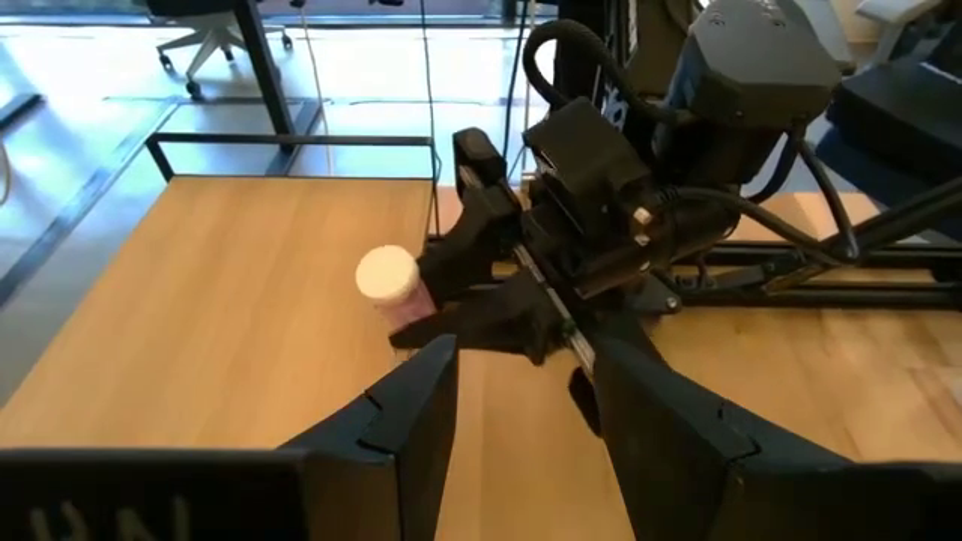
Q1. How far must the end effector move forward until its tips are level with the pale bluish-white cap @ <385, 275> in centimetres? Just the number.
A1. 10.6

Q2. Tell me whether the pale bluish-white cap @ <385, 275> is left or right of the end effector.
A2. left

